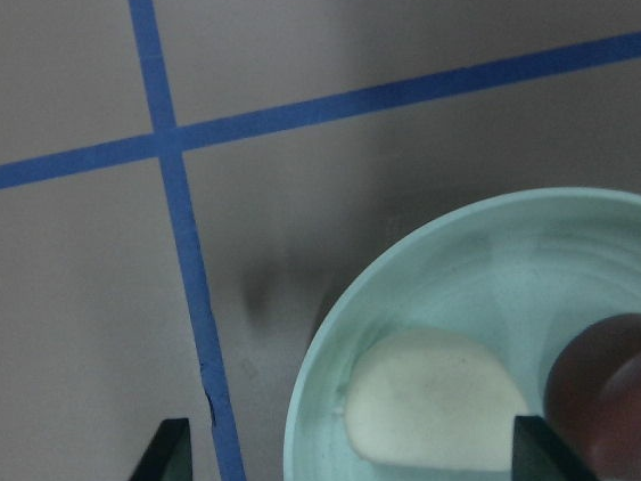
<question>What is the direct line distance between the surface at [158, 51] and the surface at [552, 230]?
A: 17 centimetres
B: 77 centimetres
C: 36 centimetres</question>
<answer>A</answer>
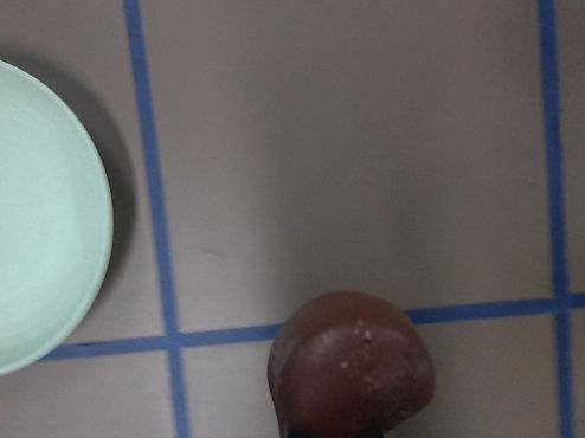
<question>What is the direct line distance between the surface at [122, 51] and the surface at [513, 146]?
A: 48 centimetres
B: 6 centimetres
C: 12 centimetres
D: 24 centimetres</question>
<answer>D</answer>
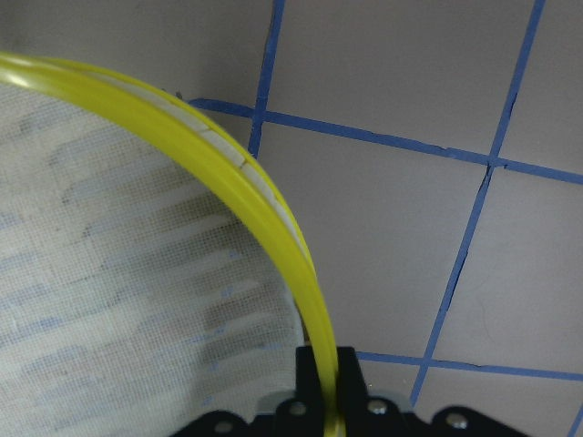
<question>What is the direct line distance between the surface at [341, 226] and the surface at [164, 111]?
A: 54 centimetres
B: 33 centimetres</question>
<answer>B</answer>
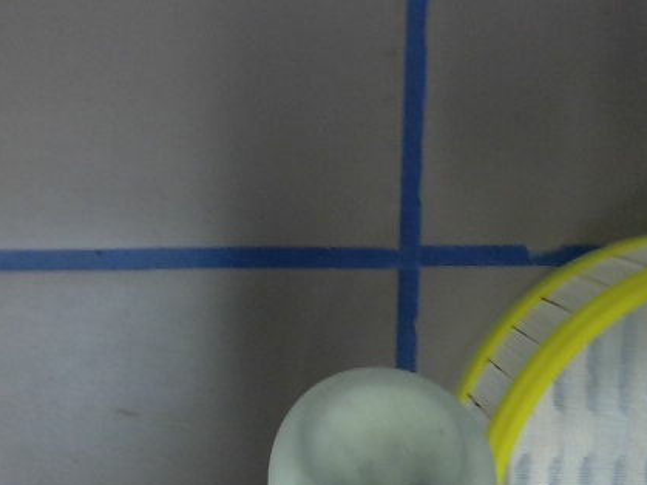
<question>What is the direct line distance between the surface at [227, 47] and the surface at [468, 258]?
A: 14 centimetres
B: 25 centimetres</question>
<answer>A</answer>
